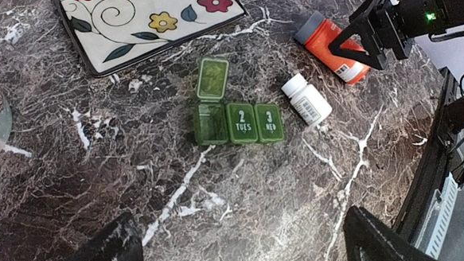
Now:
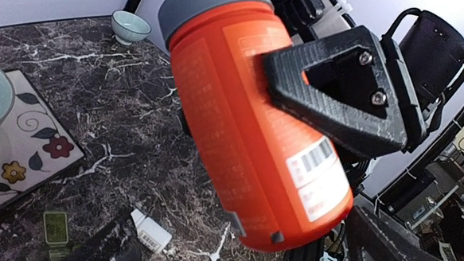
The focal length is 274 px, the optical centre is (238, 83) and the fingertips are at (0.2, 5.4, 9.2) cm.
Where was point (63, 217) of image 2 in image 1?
[223, 67]
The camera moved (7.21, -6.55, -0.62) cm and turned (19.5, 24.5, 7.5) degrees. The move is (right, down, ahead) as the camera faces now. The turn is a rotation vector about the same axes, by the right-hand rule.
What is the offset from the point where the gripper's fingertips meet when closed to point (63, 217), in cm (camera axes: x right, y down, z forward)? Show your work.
In image 1: (223, 67)
Lens distortion: too large to triangulate
Depth ≈ 22.6 cm
Right of the camera ≈ -18.7 cm
Down from the camera ≈ 14.3 cm
From the fingertips = (right, down, depth) - fingertips = (-18.7, 14.3, 22.6) - (0.2, 5.4, 9.2) = (-18.9, 8.9, 13.4) cm
Between the fingers? no
